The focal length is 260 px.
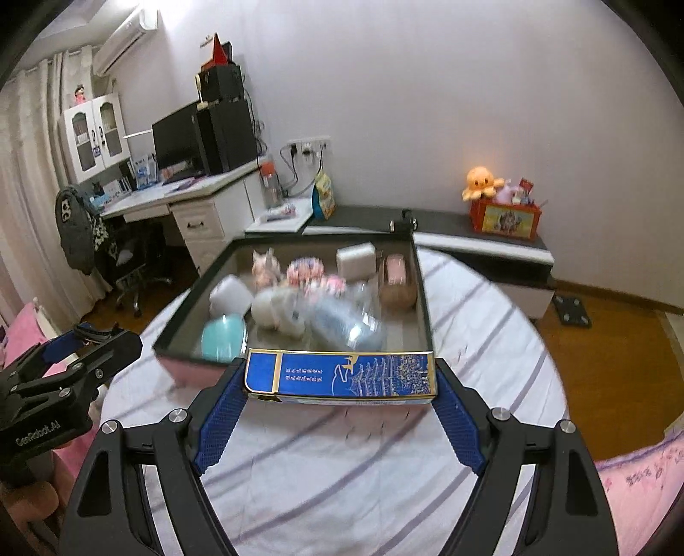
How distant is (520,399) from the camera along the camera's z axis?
0.196m

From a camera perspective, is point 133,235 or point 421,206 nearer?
point 421,206

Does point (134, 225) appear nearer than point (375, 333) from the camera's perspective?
No

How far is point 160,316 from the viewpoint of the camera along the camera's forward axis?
1.162ft

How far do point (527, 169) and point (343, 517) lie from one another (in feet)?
4.846

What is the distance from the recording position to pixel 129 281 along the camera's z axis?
1.506 meters

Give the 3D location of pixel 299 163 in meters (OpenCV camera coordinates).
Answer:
(-0.205, -0.709, 1.311)

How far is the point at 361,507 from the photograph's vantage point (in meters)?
0.152

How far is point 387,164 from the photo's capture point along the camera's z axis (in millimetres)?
1205

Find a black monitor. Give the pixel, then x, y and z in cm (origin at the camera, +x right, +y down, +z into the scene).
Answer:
(175, 143), at (-100.2, -93.0, 122.0)

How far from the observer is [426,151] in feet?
3.605

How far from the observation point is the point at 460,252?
987 millimetres

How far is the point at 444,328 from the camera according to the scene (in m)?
0.281

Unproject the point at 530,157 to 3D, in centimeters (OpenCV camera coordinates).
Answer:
(95.9, -67.4, 90.9)

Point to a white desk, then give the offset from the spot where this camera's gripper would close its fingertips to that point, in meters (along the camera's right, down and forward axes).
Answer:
(201,205), offset (-0.602, -0.424, 0.887)

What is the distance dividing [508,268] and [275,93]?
4.717 feet

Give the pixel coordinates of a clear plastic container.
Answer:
(346, 323)

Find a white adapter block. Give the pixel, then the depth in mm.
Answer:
(356, 258), 348 mm

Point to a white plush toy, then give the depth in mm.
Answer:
(274, 312), 277 mm

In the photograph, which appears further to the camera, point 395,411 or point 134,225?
point 134,225

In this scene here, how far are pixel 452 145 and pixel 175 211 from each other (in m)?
1.379

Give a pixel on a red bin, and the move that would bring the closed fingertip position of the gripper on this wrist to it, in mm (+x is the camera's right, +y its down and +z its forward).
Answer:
(505, 218), offset (753, -371, 847)

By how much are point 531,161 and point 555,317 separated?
851 mm
